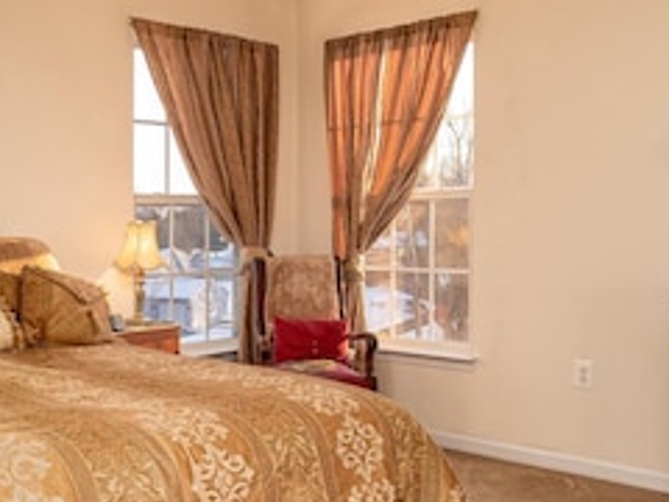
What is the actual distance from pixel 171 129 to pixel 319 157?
0.99 metres

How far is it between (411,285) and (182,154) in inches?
57.2

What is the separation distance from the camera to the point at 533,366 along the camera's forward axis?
4464 millimetres

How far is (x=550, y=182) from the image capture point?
14.4 ft

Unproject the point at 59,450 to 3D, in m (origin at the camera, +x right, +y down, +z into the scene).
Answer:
(-0.58, 0.42, 1.85)

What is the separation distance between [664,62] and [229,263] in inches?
97.6

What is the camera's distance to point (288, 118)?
537cm

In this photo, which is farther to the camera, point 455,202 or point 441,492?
point 455,202

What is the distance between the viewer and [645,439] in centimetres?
410

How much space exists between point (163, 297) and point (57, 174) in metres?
0.95

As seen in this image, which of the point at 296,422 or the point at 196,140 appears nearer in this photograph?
the point at 296,422

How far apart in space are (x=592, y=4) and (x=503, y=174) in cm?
90

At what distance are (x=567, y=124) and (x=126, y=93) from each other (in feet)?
7.13

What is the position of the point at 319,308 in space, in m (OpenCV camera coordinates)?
(-0.09, 0.30, 4.82)

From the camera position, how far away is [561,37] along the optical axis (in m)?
4.32

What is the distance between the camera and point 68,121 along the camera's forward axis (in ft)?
14.0

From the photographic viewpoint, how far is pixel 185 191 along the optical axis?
4.87 metres

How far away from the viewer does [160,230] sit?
477 cm

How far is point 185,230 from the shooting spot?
16.0 ft

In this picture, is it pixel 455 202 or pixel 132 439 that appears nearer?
pixel 132 439

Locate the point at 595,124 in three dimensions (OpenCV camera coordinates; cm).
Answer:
(120, -59, 424)

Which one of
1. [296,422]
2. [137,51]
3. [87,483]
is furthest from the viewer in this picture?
[137,51]

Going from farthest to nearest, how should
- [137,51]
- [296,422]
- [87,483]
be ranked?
[137,51] → [296,422] → [87,483]
